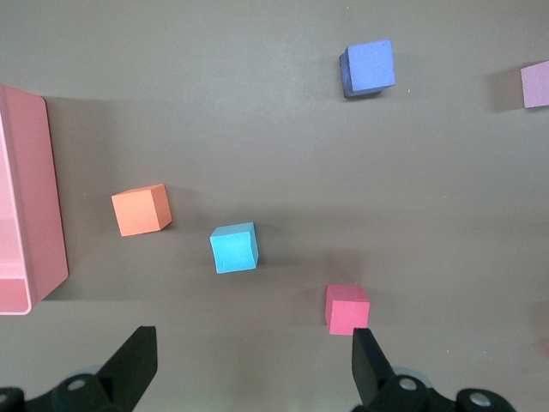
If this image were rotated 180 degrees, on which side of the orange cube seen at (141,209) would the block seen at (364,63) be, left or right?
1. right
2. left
2
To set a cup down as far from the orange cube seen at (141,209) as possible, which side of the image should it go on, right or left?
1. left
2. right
2
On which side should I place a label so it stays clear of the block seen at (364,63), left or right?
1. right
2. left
2
